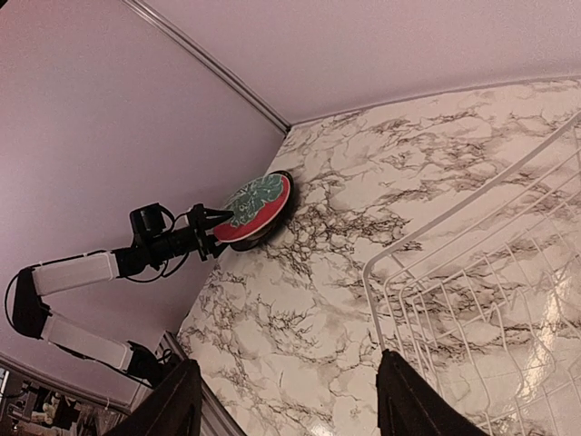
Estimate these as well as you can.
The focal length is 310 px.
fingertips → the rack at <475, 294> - 31.6 cm
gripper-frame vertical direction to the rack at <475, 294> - down
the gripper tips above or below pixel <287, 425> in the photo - above
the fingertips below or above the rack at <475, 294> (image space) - below
